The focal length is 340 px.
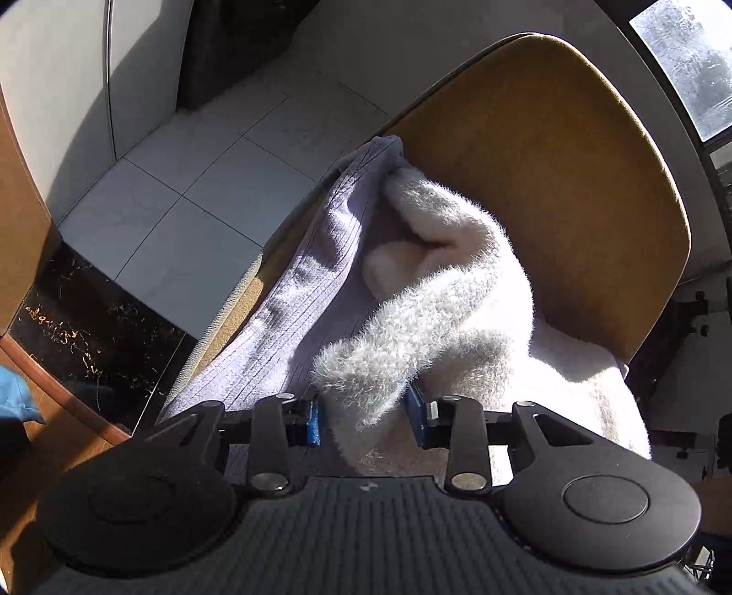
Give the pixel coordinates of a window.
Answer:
[687, 55]

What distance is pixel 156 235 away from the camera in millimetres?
700

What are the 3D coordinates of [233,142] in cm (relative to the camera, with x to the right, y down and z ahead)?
(-39.3, -46.6, 86.6)

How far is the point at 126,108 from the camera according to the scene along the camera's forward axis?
57.0 centimetres

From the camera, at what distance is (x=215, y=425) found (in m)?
0.082

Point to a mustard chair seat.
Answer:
[549,160]

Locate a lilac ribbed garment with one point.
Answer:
(297, 292)

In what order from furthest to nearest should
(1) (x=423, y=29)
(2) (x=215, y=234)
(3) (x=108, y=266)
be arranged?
(1) (x=423, y=29), (2) (x=215, y=234), (3) (x=108, y=266)

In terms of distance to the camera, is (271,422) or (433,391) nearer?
(271,422)

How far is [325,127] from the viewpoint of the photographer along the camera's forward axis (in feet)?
3.503

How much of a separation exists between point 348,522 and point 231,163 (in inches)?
38.58

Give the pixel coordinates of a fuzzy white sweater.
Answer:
(438,311)

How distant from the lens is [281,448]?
7.4 centimetres

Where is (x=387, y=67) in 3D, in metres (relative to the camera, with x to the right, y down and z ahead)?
(0.080, -0.942, 1.132)

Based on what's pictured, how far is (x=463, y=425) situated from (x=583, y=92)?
387 millimetres

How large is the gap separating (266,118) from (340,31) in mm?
530

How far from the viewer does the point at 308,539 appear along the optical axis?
0.150 ft

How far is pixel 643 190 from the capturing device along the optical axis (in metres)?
0.309

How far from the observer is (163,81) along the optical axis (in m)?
0.632

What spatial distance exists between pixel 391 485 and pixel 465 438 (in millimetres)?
27

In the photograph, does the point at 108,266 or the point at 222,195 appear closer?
the point at 108,266
